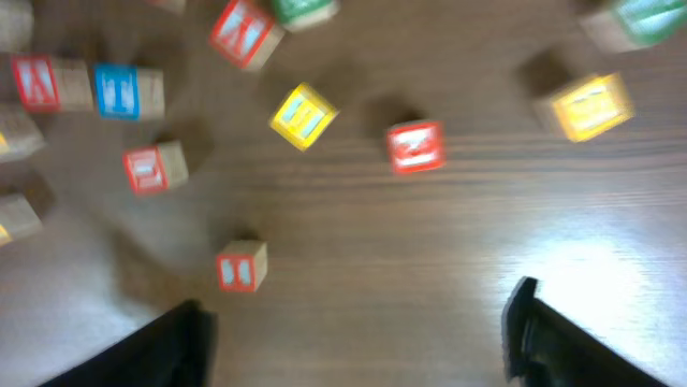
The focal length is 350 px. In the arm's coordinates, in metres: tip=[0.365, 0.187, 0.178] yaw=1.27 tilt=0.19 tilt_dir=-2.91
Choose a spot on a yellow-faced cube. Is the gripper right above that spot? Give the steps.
Yellow-faced cube: at (306, 113)
Going straight down, the gripper lands at: (364, 176)
Error right in the image ≈ -0.038 m
Error up in the image ≈ 0.049 m
Image right, in the arm's axes = (cos(yaw), sin(yaw)) = (cos(1.27), sin(1.27)) = (0.296, 0.955)
Image up, in the arm's axes = (-sin(yaw), cos(yaw)) = (-0.955, 0.296)
Move = error right * image right + error up * image up = -0.038 * (0.296, 0.955) + 0.049 * (-0.955, 0.296) = (-0.058, -0.022) m
Goal = tip + move = (0.365, 0.187) + (-0.058, -0.022) = (0.307, 0.165) m
Distance to move = sqrt((-0.058)^2 + (-0.022)^2) = 0.062 m
Lined up (within 0.02 m)? 0.062 >= 0.02, so no
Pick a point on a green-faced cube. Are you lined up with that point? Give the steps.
Green-faced cube: at (633, 25)
Going straight down, the gripper lands at: (364, 176)
Error right in the image ≈ 0.153 m
Error up in the image ≈ 0.100 m
Image right, in the arm's axes = (cos(yaw), sin(yaw)) = (cos(1.27), sin(1.27)) = (0.296, 0.955)
Image up, in the arm's axes = (-sin(yaw), cos(yaw)) = (-0.955, 0.296)
Move = error right * image right + error up * image up = 0.153 * (0.296, 0.955) + 0.100 * (-0.955, 0.296) = (-0.050, 0.176) m
Goal = tip + move = (0.365, 0.187) + (-0.050, 0.176) = (0.315, 0.363) m
Distance to move = sqrt((-0.050)^2 + 0.176^2) = 0.183 m
Lined up (within 0.02 m)? 0.183 >= 0.02, so no
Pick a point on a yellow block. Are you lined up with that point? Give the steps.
Yellow block: at (593, 108)
Going straight down, the gripper lands at: (364, 176)
Error right in the image ≈ 0.140 m
Error up in the image ≈ 0.054 m
Image right, in the arm's axes = (cos(yaw), sin(yaw)) = (cos(1.27), sin(1.27)) = (0.296, 0.955)
Image up, in the arm's axes = (-sin(yaw), cos(yaw)) = (-0.955, 0.296)
Move = error right * image right + error up * image up = 0.140 * (0.296, 0.955) + 0.054 * (-0.955, 0.296) = (-0.010, 0.150) m
Goal = tip + move = (0.365, 0.187) + (-0.010, 0.150) = (0.355, 0.337) m
Distance to move = sqrt((-0.010)^2 + 0.150^2) = 0.150 m
Lined up (within 0.02 m)? 0.150 >= 0.02, so no
